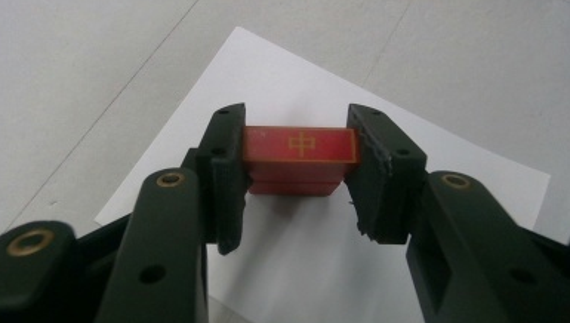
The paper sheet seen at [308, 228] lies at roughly 5 inches from the camera.
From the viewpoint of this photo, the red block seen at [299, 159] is 4 inches away.
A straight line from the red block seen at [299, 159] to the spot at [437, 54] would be 4 inches long.
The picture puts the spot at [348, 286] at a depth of 5 inches.
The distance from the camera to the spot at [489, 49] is 6 inches.
